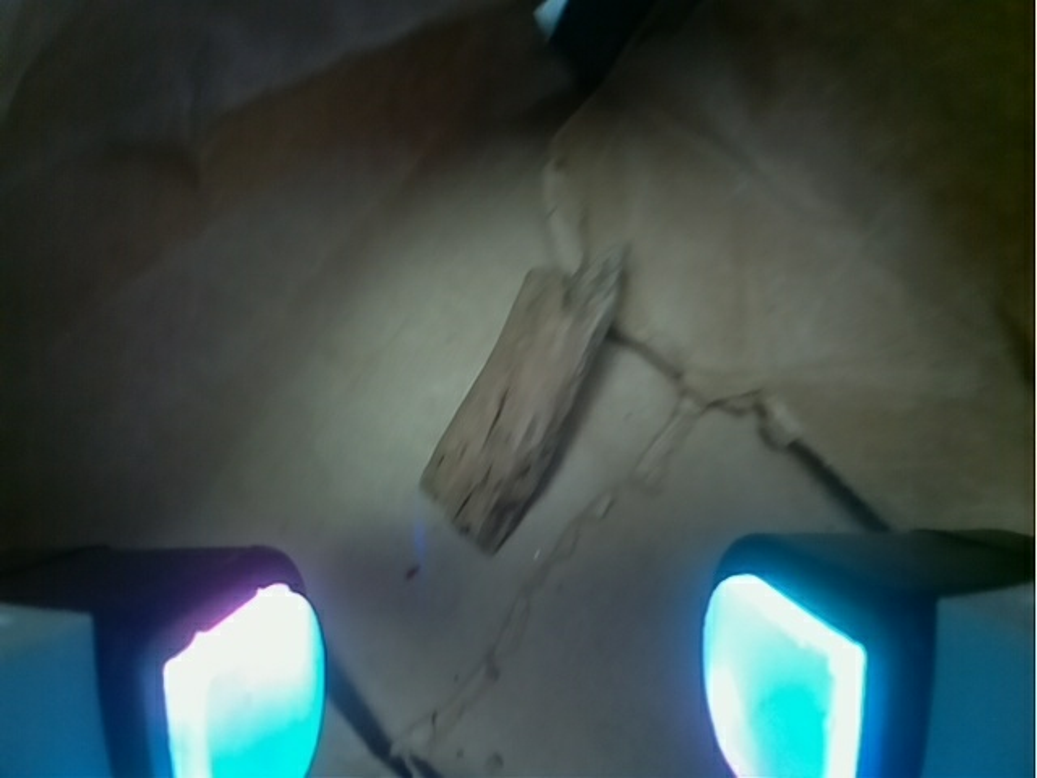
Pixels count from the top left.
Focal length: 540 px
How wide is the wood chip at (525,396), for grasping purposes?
2.0 cm
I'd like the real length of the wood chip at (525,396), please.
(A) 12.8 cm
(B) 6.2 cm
(B) 6.2 cm
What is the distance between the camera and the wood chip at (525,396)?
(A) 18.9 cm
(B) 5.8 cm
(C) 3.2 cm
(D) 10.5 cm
(D) 10.5 cm
